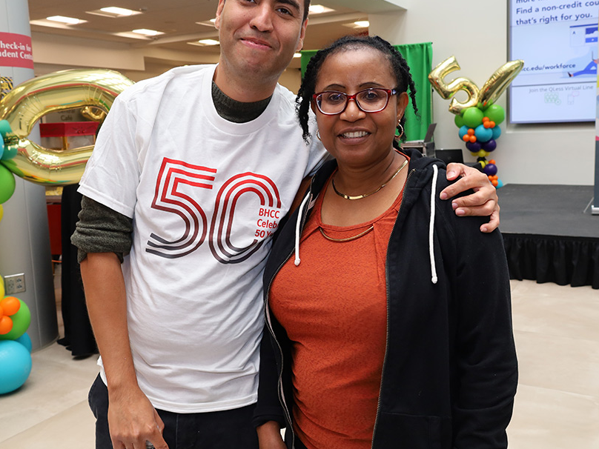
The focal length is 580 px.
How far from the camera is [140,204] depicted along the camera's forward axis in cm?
111

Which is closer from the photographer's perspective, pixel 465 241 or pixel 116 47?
pixel 465 241

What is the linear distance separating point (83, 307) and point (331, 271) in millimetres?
2557

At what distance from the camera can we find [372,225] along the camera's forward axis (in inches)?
40.9

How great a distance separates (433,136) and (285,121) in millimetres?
7201

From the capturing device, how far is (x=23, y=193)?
337cm

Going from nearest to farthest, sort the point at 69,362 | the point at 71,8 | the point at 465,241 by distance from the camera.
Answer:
1. the point at 465,241
2. the point at 69,362
3. the point at 71,8

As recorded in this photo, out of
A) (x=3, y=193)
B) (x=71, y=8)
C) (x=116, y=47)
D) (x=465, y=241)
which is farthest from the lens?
(x=116, y=47)

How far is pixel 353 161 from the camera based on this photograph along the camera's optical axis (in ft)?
3.46

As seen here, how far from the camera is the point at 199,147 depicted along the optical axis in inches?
44.3

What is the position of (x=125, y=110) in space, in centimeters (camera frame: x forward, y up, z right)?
(111, 22, -33)

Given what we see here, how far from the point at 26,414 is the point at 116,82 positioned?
60.8 inches

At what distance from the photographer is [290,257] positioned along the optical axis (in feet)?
3.58

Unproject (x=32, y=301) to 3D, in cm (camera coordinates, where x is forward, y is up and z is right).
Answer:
(345, -45, -154)

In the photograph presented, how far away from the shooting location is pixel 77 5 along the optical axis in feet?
28.3

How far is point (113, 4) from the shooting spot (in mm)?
8605

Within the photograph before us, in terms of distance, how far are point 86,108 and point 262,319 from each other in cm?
196

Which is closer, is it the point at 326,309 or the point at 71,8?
the point at 326,309

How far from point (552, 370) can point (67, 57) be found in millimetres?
10711

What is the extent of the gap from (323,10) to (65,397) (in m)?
7.87

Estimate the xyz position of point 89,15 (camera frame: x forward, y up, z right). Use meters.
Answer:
(9.35, 3.37, -3.38)

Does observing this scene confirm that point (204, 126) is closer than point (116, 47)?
Yes

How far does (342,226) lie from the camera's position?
109cm
